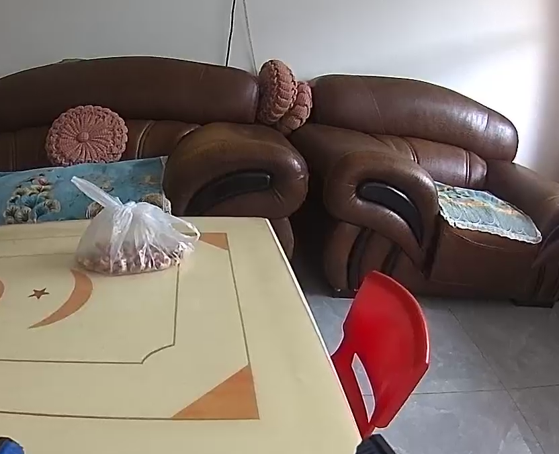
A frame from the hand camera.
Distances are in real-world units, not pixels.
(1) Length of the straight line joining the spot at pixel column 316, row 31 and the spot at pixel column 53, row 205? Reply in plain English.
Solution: That's roughly 1.65 m.
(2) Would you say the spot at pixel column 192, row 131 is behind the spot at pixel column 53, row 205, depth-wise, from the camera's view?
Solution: yes
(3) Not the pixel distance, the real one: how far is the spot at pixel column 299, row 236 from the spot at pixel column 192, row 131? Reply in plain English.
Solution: It comes to 0.65 m.
